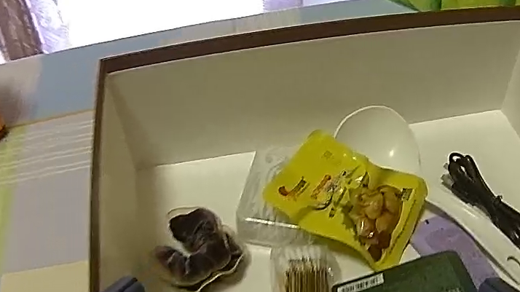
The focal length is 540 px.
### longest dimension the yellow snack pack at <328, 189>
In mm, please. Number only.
104

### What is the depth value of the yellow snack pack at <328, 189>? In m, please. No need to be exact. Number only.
0.38

